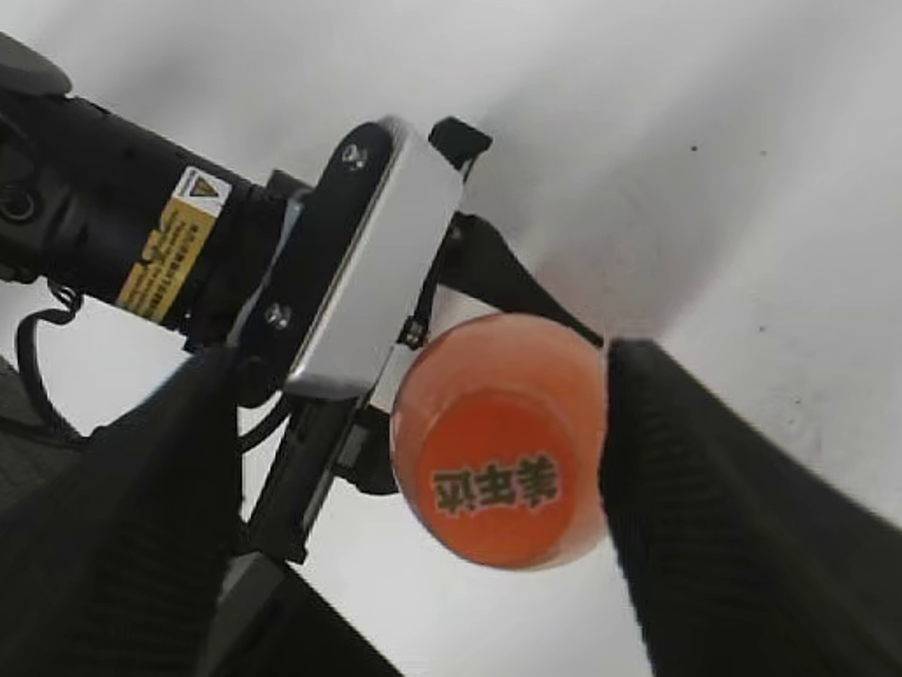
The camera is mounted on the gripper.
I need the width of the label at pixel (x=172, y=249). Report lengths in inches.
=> 0.6 inches
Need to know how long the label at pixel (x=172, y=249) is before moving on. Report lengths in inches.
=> 1.9 inches
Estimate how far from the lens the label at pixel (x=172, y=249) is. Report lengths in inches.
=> 10.1 inches
